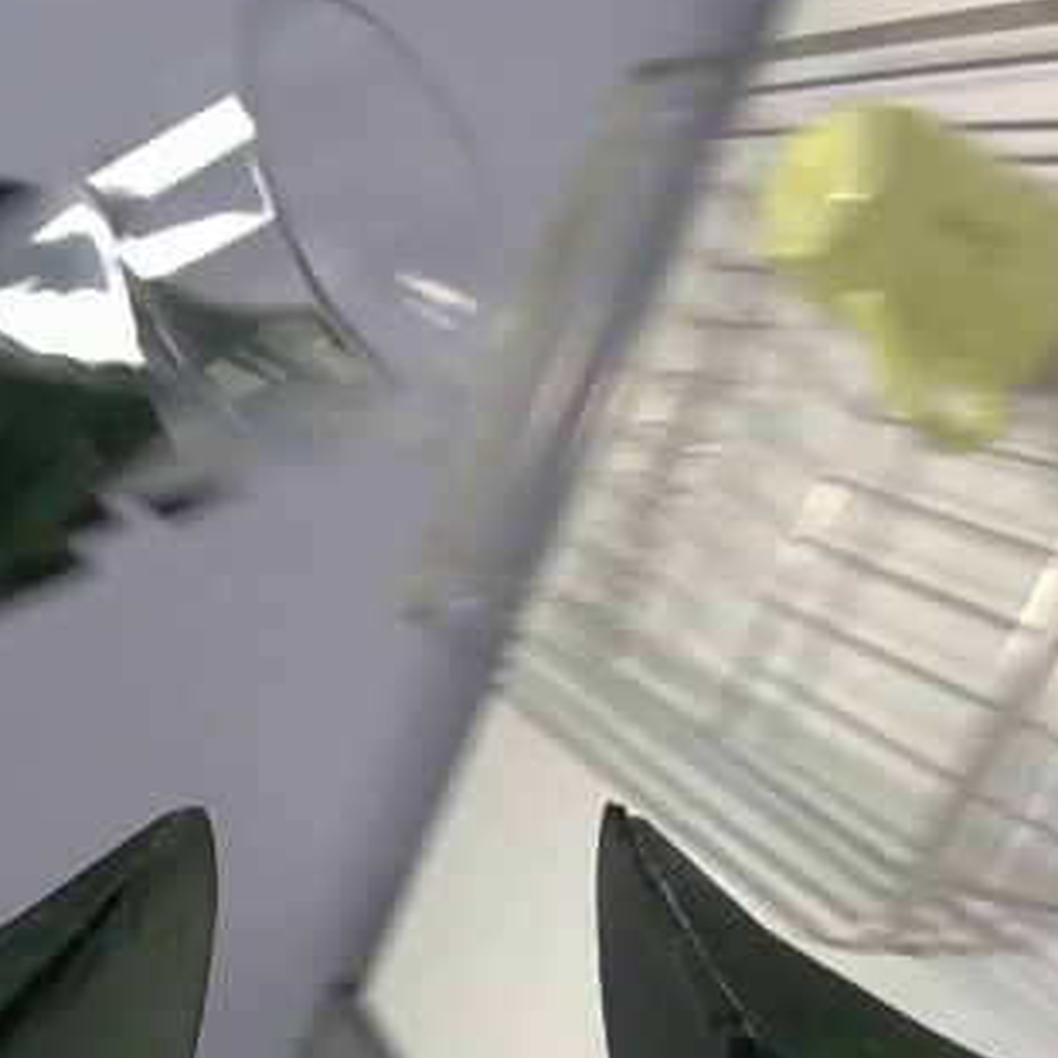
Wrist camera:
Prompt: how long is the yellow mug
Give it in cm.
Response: approx. 12.6 cm

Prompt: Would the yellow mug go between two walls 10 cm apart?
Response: yes

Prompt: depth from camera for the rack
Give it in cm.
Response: approx. 53.3 cm

